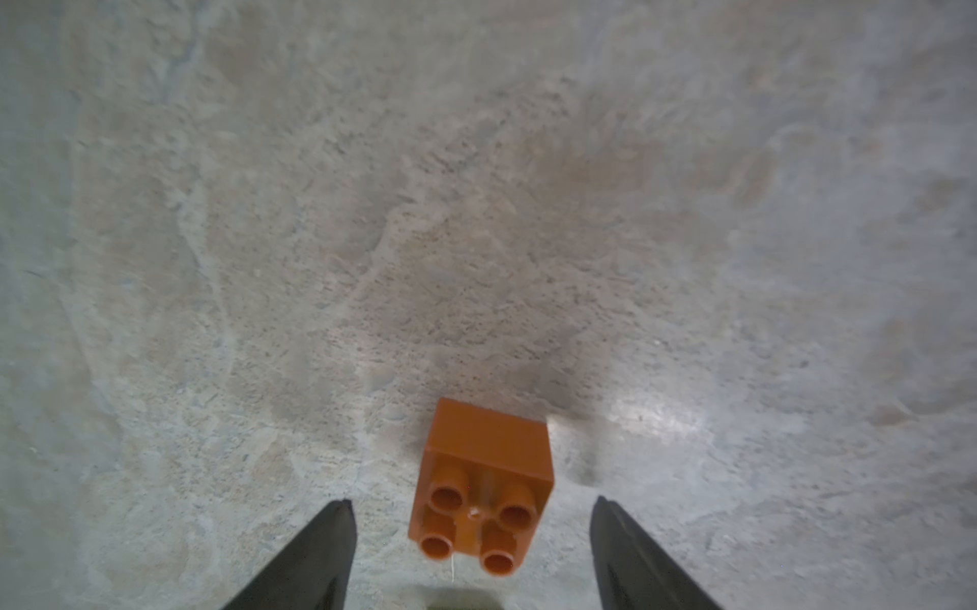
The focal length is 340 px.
viewer distance to the brown square plastic brick	0.079 m
the brown square plastic brick real width	0.030 m
